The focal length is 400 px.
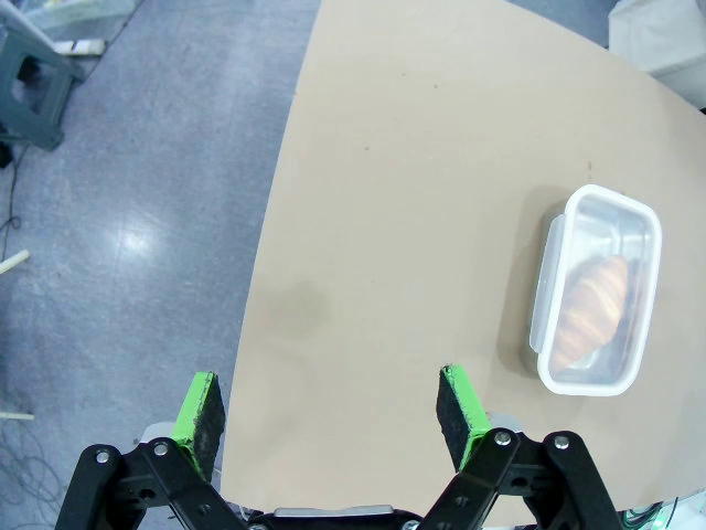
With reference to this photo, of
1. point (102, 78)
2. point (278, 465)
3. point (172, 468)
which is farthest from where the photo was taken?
point (102, 78)

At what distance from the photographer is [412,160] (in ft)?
1.18

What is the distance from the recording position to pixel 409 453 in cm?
37.1

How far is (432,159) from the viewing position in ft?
1.19

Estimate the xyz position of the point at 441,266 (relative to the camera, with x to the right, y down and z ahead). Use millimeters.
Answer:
(82, -3, 366)

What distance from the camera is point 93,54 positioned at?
3.673ft

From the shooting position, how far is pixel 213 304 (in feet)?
3.85

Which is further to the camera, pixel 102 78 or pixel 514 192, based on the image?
pixel 102 78

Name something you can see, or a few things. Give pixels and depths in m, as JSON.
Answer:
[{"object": "roll", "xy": [589, 309], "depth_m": 0.383}]

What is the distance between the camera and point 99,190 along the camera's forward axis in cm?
114.8

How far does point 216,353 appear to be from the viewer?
1.18 metres

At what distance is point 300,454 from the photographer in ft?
1.19

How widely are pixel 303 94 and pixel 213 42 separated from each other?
108.9 centimetres

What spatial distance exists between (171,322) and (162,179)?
1.492 feet

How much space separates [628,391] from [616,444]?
0.235ft

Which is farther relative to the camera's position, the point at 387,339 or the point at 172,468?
the point at 387,339

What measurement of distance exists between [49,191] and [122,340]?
62.0 cm

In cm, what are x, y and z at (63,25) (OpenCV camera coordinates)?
(-116.7, -98.4, 108.8)
